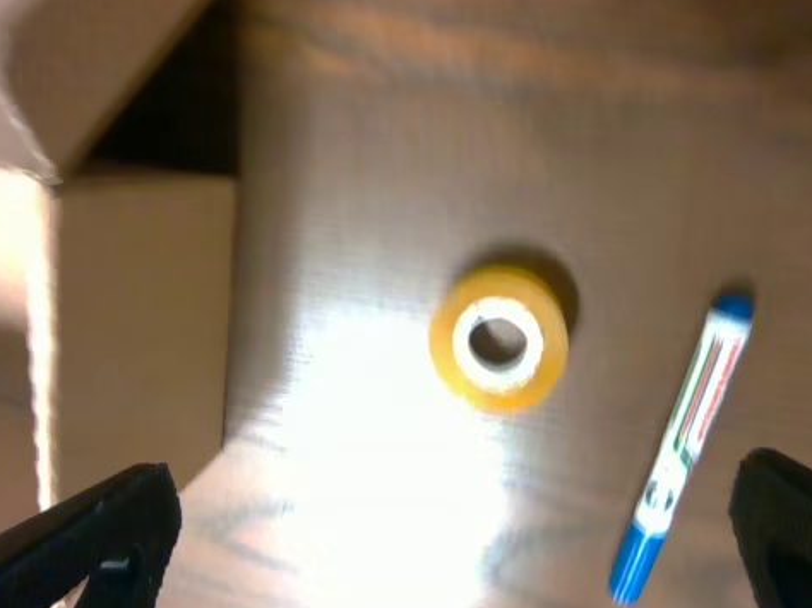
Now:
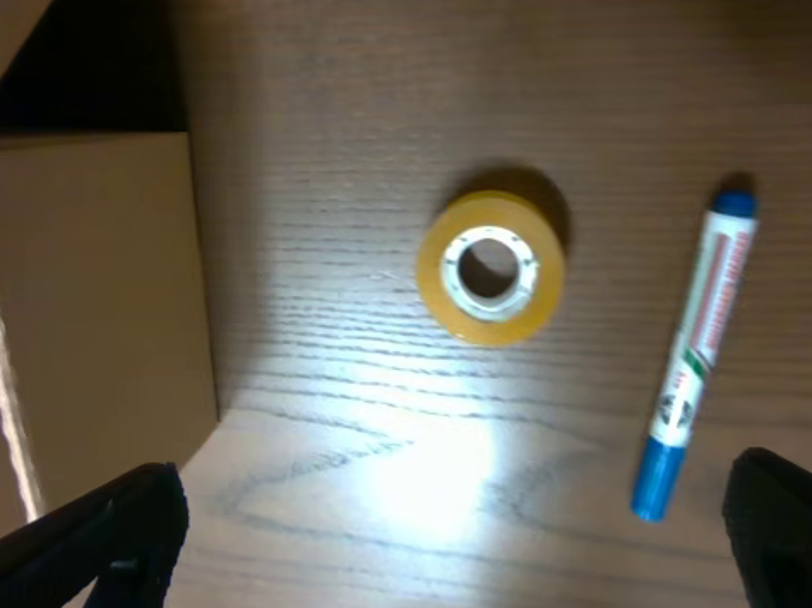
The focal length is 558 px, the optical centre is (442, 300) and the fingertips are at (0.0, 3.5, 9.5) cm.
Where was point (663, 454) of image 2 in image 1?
[644, 540]
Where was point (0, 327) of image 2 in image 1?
[56, 347]
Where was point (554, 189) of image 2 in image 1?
[565, 271]
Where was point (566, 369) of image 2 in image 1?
[560, 443]
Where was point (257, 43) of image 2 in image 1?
[312, 109]
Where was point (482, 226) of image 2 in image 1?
[496, 298]
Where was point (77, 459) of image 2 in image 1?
[92, 470]
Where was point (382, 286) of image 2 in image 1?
[396, 340]
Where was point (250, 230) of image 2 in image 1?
[281, 272]
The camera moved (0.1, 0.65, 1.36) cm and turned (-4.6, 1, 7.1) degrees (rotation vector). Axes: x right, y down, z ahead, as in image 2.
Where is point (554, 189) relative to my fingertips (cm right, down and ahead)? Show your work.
In image 1: (565, 271)
Lens distortion: small
With the camera's turn undone = (565, 271) rotated by (4.6, -1, -7.1) degrees = (549, 212)
Disparity in y = 212 − 189 = 23 px
Pixels from centre = 212 − 300 = -88 px
Depth = (focal length × move down − pixels from centre × move ahead) / disparity = (558 × 0.65 − (-88) × 1.36) / 23 = (362.7 − (-119.68)) / 23 = 482.38 / 23 = 21.0 cm
Right of the camera = (x − centre x) × depth / focal length = (554 − 442) × 21.0 / 558 = 4.2 cm
Down from the camera = (y − centre y) × depth / focal length = (189 − 300) × 21.0 / 558 = -4.2 cm
From the fingertips = (right, down, depth) − fingertips = (4.2, -4.2, 21.0) − (0.0, 3.5, 9.5) = (4.2, -7.7, 11.5) cm
Between the fingers? no
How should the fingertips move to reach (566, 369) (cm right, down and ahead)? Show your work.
In image 1: (560, 443)
Lens distortion: small, but there's too little parallax to triangulate reliably
Depth by eye ≈ 23.1 cm
Right of the camera = (x − centre x) × depth / focal length = (566 − 442) × 23.1 / 558 = 5.1 cm
Down from the camera = (y − centre y) × depth / focal length = (369 − 300) × 23.1 / 558 = 2.9 cm
From the fingertips = (right, down, depth) − fingertips = (5.1, 2.9, 23.1) − (0.0, 3.5, 9.5) = (5.1, -0.6, 13.6) cm
Between the fingers? no
